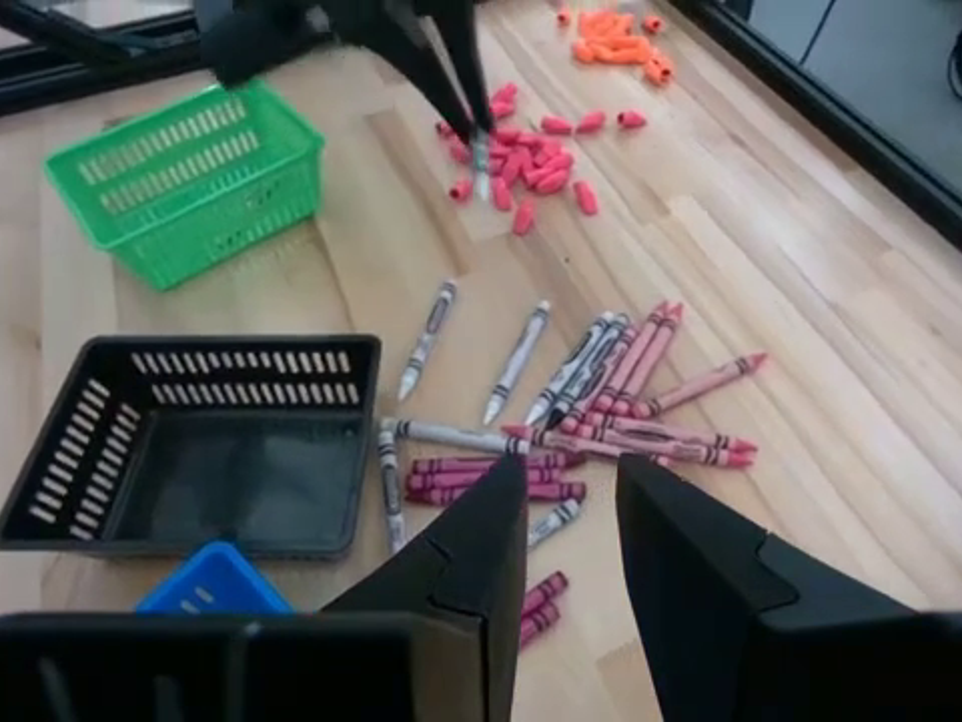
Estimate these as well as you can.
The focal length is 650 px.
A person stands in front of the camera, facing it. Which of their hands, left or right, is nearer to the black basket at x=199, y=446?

Right.

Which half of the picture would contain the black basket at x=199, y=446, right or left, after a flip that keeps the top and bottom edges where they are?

Right.

